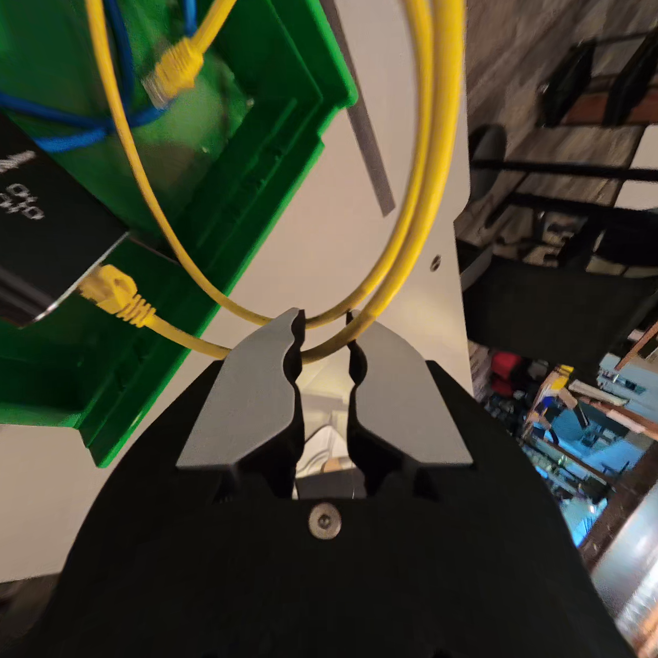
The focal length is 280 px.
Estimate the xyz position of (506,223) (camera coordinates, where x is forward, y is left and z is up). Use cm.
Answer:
(221.7, -142.4, 84.3)

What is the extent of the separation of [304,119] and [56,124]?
0.14m

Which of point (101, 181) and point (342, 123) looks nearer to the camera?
point (101, 181)

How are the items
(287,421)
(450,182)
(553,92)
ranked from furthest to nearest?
(553,92)
(450,182)
(287,421)

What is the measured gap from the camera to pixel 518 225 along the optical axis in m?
2.36

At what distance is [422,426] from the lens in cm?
7.2

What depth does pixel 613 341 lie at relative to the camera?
91.3 centimetres

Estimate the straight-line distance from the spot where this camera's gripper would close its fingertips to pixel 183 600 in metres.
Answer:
0.12

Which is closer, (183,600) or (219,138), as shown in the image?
(183,600)

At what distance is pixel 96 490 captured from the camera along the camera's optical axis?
29.6 cm

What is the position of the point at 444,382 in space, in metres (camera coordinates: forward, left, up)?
(0.086, -0.036, -0.017)

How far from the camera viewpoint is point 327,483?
0.45m

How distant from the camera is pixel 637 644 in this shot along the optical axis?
10.312 ft

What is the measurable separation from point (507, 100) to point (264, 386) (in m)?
2.17

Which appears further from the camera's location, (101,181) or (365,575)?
(101,181)

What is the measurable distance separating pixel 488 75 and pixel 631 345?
1981 millimetres

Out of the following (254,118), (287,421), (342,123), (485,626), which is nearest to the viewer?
(485,626)

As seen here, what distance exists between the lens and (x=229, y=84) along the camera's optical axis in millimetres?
201

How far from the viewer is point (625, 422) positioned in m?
4.52

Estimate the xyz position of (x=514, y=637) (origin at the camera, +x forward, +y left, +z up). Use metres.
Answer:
(0.038, -0.026, -0.043)

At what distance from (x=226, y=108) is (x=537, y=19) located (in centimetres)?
212.9

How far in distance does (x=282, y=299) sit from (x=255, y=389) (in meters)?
0.25

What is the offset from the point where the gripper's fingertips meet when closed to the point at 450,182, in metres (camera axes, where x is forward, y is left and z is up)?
(0.275, -0.187, 0.216)

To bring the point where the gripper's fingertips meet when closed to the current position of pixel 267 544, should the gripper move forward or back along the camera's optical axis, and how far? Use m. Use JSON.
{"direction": "back", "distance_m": 0.098}

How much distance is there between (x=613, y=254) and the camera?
208.3cm

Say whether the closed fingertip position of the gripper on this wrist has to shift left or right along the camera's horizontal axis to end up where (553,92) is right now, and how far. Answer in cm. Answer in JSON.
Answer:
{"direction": "right", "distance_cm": 131.4}

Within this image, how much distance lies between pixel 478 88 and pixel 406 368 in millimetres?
1870
